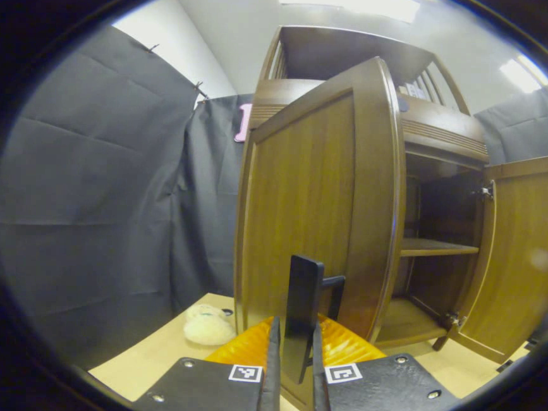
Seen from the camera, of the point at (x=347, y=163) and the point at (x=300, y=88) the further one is the point at (x=300, y=88).
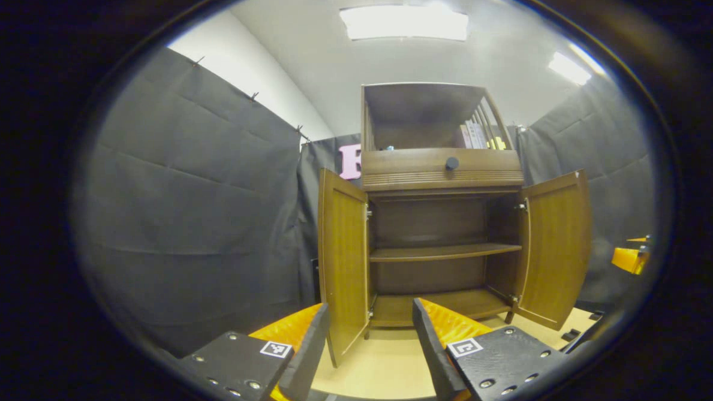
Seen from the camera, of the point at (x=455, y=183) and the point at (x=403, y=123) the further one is the point at (x=403, y=123).
